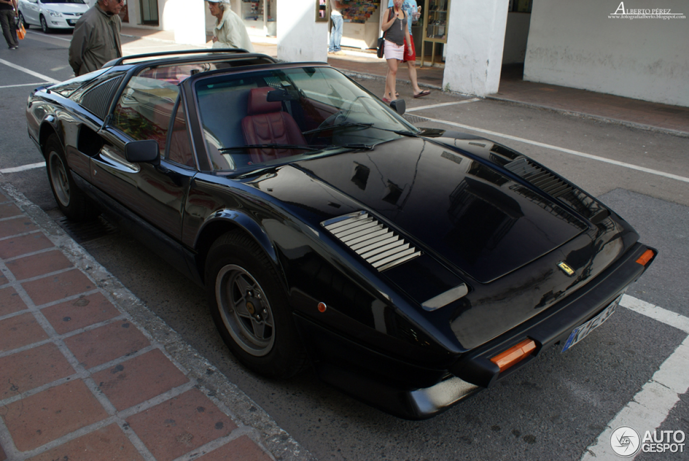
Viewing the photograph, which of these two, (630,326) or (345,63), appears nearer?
(630,326)

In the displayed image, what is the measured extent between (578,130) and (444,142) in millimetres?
5597

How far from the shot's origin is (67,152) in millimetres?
3877

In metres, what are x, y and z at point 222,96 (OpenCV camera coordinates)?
(-0.68, -0.74, 2.95)

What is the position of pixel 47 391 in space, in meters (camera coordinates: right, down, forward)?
(-1.34, 0.73, 2.40)

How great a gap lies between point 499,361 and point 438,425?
595mm

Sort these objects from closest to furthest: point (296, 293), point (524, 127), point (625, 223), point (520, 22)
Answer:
point (296, 293) < point (625, 223) < point (524, 127) < point (520, 22)

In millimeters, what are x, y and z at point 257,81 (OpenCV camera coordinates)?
(-514, -874, 3119)

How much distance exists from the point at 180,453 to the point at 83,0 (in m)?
22.4

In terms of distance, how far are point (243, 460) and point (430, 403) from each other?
29.9 inches

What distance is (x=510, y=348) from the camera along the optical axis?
1.92 metres

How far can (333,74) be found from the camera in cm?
353

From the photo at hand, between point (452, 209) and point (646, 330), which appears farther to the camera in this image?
point (646, 330)

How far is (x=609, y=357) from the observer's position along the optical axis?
2746mm

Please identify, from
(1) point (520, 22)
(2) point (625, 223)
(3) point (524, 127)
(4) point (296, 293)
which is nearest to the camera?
(4) point (296, 293)

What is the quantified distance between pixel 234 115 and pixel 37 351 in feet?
5.17

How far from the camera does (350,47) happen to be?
17.5 meters

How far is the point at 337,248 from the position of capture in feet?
6.85

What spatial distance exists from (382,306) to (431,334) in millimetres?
202

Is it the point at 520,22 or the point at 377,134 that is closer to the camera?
the point at 377,134

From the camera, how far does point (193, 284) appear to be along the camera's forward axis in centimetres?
344

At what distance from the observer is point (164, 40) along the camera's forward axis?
60.1 ft

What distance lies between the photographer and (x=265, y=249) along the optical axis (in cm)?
225
